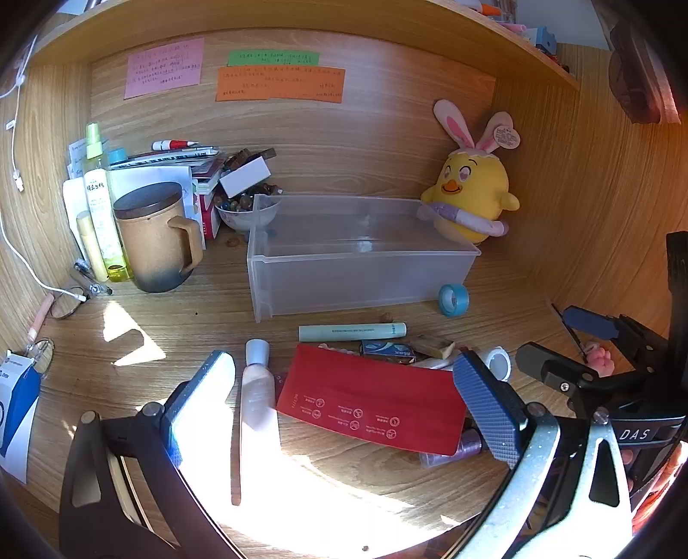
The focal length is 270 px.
### From this vantage point, how far off is the spot at pixel [220, 78]?
Maybe 29.4 cm.

### From this vantage point, how far off is the spot at pixel [377, 372]?
Maybe 16.2 cm.

### From this vantage point, how far off is the spot at pixel [370, 383]?
Maybe 15.9 cm.

### From this vantage point, how far off is the spot at pixel [480, 289]?
Maybe 34.9 cm.

### From this vantage point, how far off is the spot at pixel [368, 308]?
Maybe 29.3 cm.

